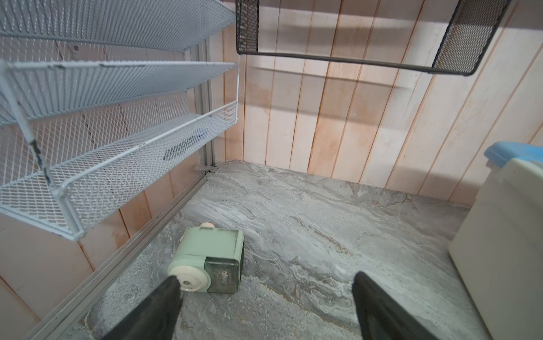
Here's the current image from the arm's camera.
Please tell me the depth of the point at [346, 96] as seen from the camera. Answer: Around 0.431 m
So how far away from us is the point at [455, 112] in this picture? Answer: Around 0.396 m
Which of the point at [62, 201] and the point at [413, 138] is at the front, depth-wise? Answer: The point at [62, 201]
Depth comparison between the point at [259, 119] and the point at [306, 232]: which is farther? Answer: The point at [259, 119]
